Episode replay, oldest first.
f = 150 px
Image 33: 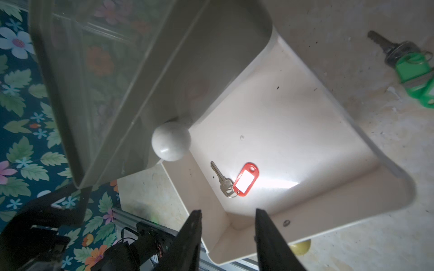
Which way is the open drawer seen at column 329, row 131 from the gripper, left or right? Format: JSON {"estimate": "right"}
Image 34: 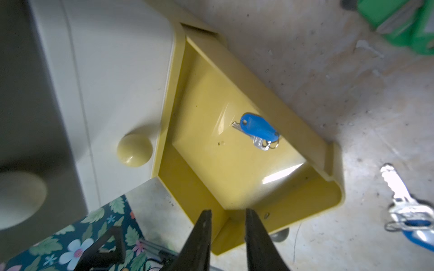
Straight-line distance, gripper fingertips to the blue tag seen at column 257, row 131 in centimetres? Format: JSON {"estimate_cm": 9.9}
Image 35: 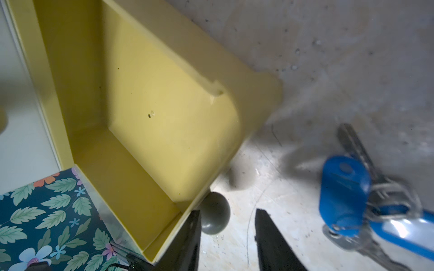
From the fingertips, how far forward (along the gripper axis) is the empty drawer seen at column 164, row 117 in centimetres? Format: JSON {"estimate_cm": 7.3}
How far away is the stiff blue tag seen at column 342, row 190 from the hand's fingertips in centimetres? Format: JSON {"estimate_cm": 7.2}
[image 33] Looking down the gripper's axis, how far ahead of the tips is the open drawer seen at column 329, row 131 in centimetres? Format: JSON {"estimate_cm": 7.2}
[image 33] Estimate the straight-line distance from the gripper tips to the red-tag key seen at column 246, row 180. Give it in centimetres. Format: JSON {"estimate_cm": 11.0}
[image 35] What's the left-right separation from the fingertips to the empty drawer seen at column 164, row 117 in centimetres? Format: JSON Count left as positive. {"left_cm": 5.8}
